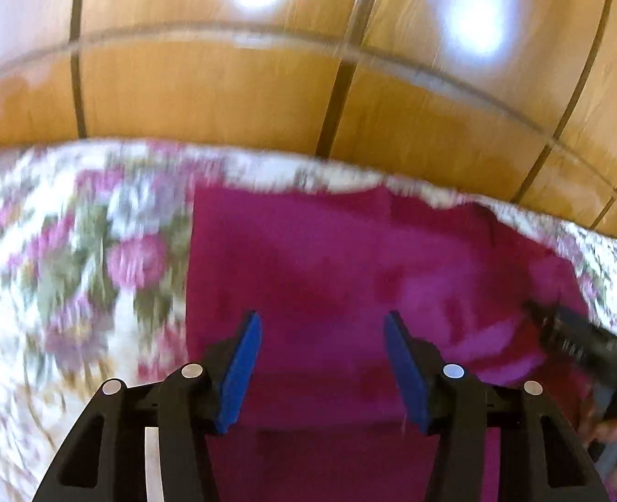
Question: Can you tell how far the magenta garment at (332, 252) is from the camera (m)? Digits only.
Answer: 0.198

Question: Please report the distance between the lens and pixel (355, 115). Give it in m. Digits only.
Answer: 0.342

Question: Now find how far pixel (304, 116) is from pixel (278, 309). Give it in m. Digits only.
Answer: 0.273

Question: does pixel (537, 106) sit closer to the lens than pixel (124, 274) does
Answer: no

Question: Between pixel (304, 116) and pixel (278, 309), which is further from where the shot was taken?
Answer: pixel (304, 116)

Question: What distance separates pixel (301, 141) from the camera (m)? Digits only.
Answer: 0.369

Question: If I'm looking through this camera, how far away is pixel (481, 53) (m)? Digits only.
Answer: 0.261

